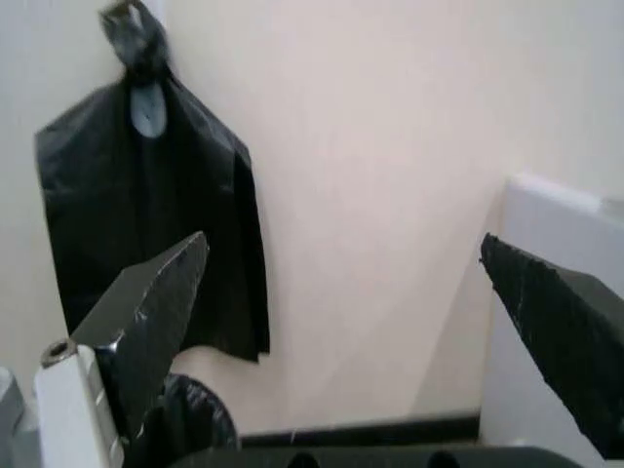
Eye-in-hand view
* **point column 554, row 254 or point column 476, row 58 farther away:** point column 476, row 58
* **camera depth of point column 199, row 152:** 0.467m
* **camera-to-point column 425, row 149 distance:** 0.523m
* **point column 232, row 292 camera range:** 0.515m
